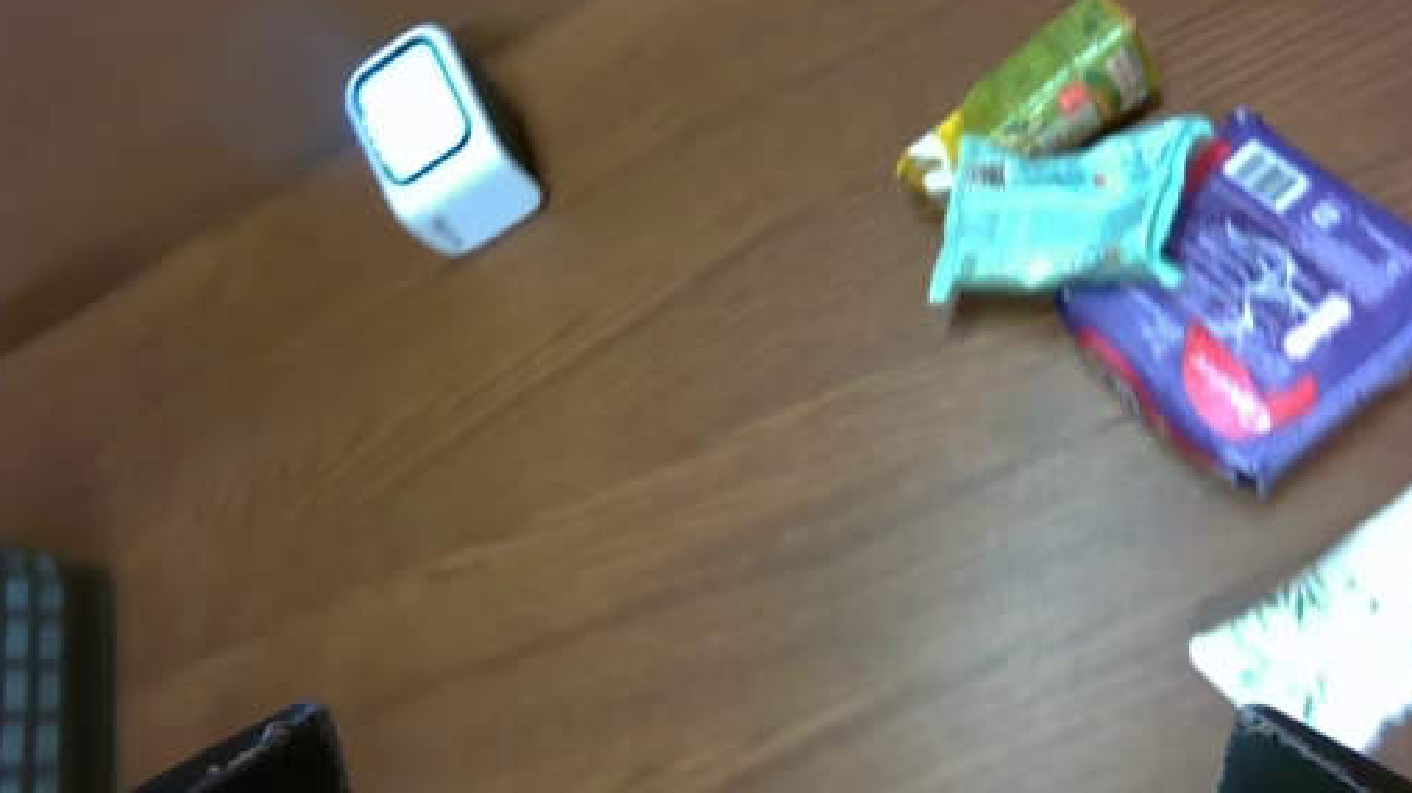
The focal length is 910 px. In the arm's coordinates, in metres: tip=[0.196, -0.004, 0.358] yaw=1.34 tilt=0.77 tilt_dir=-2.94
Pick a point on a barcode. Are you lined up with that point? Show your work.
Barcode: pixel (1260, 171)
Spot straight below the gripper: (1070, 684)
Gap right in the picture ≈ 0.100 m
Gap up in the picture ≈ 0.220 m
Picture right, in the arm's axes = (cos(yaw), sin(yaw)) = (cos(1.34), sin(1.34)) = (0.229, 0.973)
Picture up, in the arm's axes = (-sin(yaw), cos(yaw)) = (-0.973, 0.229)
Move = gap right × picture right + gap up × picture up = 0.100 × (0.229, 0.973) + 0.220 × (-0.973, 0.229) = (-0.191, 0.148) m
Target = tip + move = (0.196, -0.004) + (-0.191, 0.148) = (0.005, 0.144) m
Length of the move = √((-0.191)² + 0.148²) = 0.242 m
Lined up (within 0.02 m)? 0.242 ≥ 0.02, so no
